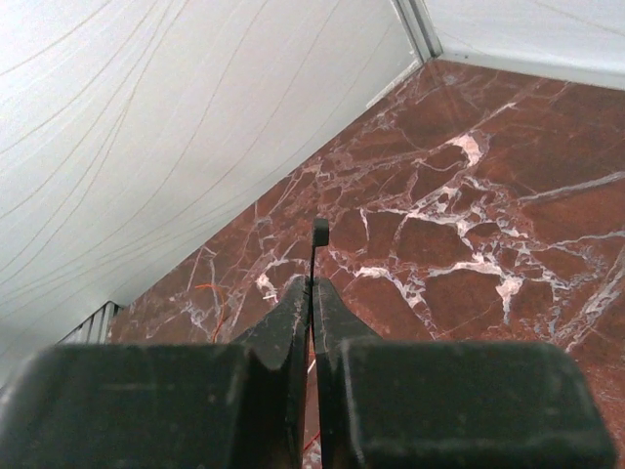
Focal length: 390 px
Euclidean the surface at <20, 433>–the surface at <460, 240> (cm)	36
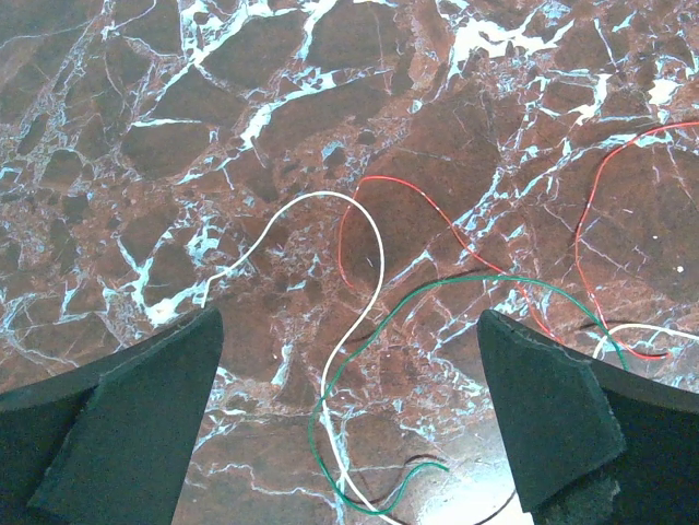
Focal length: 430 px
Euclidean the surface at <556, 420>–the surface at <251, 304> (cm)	24
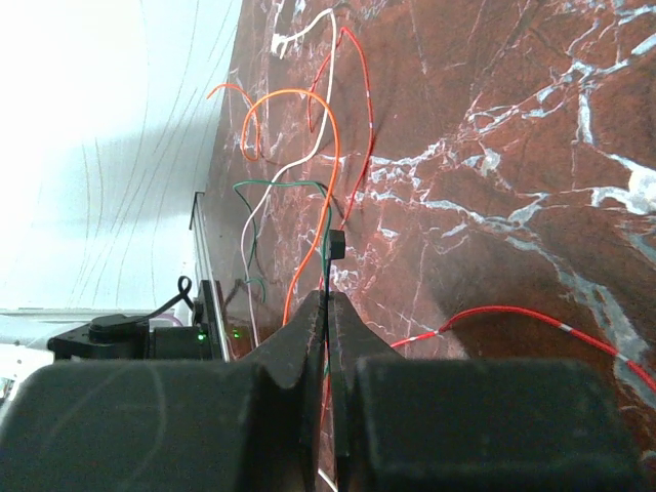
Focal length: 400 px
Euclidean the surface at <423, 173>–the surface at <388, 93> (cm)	5
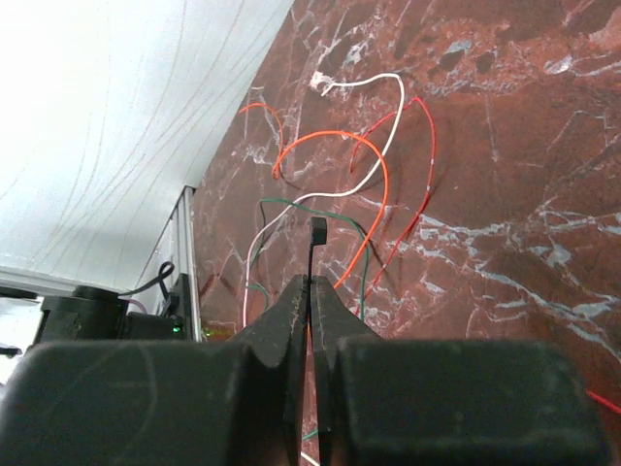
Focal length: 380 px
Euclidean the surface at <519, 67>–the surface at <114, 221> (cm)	68
